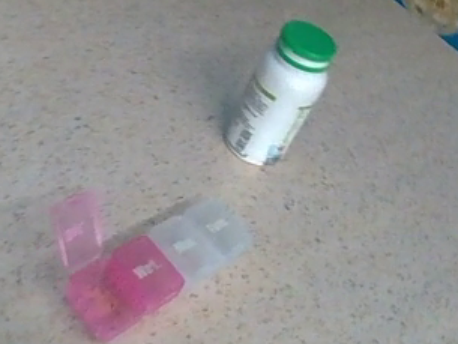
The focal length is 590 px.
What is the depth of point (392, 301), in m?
0.390
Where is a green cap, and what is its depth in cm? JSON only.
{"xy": [305, 45], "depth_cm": 38.9}
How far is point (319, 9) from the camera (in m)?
0.673
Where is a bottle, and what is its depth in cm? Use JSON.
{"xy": [289, 83], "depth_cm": 39.6}
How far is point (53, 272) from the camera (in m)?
0.333
